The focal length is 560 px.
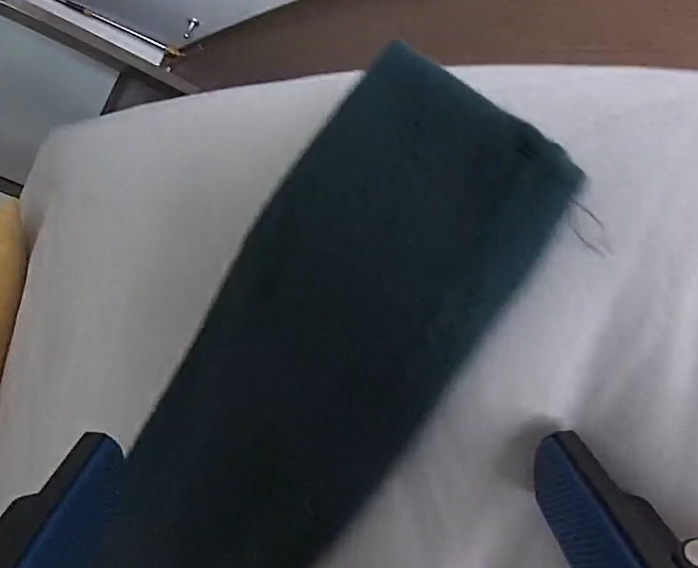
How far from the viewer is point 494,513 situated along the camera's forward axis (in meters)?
0.134

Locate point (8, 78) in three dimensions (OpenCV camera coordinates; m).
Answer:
(-2.155, -1.311, 2.956)

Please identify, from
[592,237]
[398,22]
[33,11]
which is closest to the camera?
[592,237]

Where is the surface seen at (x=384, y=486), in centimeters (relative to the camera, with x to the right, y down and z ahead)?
(1.1, 6.0, 15.9)

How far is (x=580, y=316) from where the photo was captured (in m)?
0.136

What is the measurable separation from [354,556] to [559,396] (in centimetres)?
7.8

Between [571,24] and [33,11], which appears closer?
[571,24]

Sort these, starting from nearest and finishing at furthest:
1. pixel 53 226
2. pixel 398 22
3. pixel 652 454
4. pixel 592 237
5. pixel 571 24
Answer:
pixel 652 454 → pixel 592 237 → pixel 53 226 → pixel 571 24 → pixel 398 22

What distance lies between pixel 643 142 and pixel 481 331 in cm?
7.0

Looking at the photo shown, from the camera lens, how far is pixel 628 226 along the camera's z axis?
135 mm

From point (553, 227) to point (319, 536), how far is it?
0.116 m

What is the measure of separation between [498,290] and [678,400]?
0.058 metres

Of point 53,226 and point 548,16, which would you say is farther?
point 548,16

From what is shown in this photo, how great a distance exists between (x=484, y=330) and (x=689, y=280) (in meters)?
0.058

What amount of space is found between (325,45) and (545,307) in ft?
5.127

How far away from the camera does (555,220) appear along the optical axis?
0.480 ft

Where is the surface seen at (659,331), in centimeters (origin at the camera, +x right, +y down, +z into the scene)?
(7.5, 1.1, 12.1)

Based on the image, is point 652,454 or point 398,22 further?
point 398,22

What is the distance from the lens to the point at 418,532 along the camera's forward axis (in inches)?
5.73

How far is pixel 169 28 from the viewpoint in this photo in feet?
6.998

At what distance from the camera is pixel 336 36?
1.505m

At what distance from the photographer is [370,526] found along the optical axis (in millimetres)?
157

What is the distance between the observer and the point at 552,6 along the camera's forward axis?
933 millimetres
